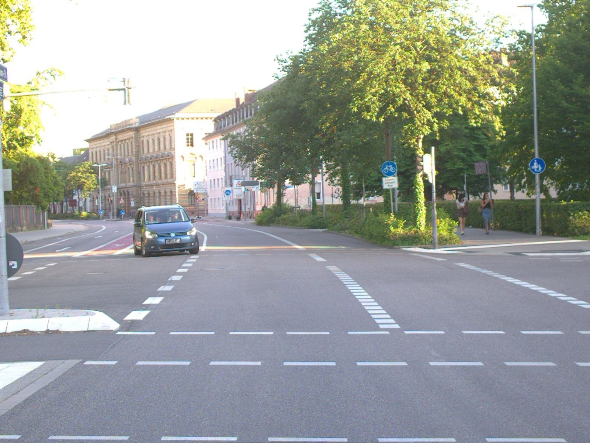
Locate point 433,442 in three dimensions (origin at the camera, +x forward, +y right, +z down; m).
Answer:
(8.23, 0.90, 1.43)

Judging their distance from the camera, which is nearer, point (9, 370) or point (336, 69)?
point (9, 370)

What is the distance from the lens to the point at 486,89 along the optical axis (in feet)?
165

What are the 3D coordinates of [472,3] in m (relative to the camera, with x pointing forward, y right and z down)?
(43.25, 6.06, -7.39)

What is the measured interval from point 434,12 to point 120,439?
36.9 metres

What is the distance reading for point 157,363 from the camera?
40.5ft

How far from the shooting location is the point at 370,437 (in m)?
8.42

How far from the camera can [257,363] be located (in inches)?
483

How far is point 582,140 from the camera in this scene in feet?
156

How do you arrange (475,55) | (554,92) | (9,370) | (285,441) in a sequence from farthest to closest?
(554,92) > (475,55) > (9,370) > (285,441)

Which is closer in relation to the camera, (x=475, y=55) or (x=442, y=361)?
(x=442, y=361)

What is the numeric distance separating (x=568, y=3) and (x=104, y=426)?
48885mm

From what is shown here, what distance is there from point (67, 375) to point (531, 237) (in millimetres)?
35858

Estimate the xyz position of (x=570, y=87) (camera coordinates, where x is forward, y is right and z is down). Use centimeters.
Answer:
(4622, 1007, -486)

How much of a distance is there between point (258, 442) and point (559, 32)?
160 feet

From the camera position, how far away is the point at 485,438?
27.3 feet

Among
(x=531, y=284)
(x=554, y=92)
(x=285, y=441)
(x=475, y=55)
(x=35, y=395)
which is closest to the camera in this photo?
(x=285, y=441)

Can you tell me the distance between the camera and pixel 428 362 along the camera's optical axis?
12.4 meters

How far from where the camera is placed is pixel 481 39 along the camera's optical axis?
41.7 m

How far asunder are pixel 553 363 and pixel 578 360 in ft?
1.40

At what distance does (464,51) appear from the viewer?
138 feet

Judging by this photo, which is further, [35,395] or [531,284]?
[531,284]

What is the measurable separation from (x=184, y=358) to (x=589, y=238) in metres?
32.6
